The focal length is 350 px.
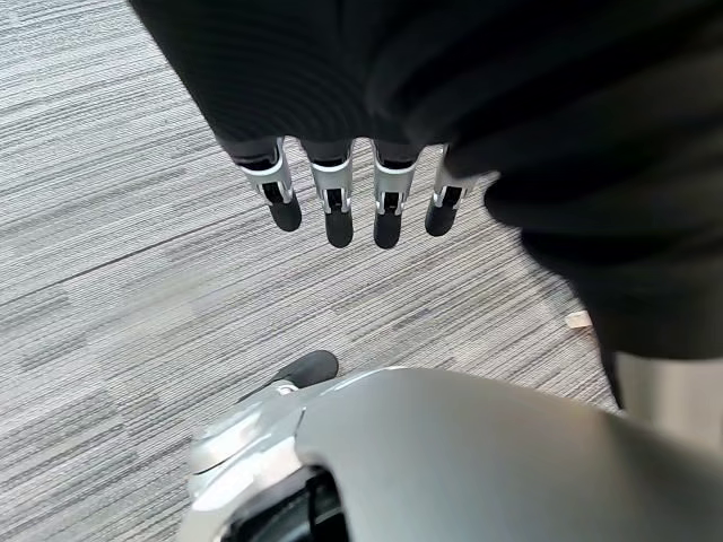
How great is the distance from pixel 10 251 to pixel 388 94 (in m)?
0.73

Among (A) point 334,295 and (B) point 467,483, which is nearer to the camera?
(B) point 467,483

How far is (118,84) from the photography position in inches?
24.72

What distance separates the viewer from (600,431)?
7.7 centimetres

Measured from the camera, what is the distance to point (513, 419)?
0.08m

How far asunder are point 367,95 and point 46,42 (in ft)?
2.96

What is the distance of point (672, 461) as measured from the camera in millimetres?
67

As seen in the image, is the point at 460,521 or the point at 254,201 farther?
the point at 254,201

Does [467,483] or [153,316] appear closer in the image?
[467,483]

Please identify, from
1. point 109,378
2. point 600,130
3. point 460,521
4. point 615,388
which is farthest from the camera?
point 109,378

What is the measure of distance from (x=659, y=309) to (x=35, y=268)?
2.434ft

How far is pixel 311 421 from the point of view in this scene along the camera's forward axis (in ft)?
0.38

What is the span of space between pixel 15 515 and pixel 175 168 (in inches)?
22.08

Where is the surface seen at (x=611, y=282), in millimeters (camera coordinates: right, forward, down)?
(48, 71, -2)

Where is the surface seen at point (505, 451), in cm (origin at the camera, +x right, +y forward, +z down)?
(2.9, 7.6, 3.4)

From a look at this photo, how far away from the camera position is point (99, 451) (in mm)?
509

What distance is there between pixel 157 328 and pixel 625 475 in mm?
618

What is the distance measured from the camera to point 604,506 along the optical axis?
6.1 centimetres

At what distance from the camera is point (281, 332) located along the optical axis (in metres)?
0.58

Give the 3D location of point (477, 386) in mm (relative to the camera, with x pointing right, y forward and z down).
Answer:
(30, 100, 27)

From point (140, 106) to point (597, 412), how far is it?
79.3 cm

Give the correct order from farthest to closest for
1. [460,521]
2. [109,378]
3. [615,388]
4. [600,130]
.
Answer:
[109,378], [615,388], [460,521], [600,130]

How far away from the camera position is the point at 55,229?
0.56m
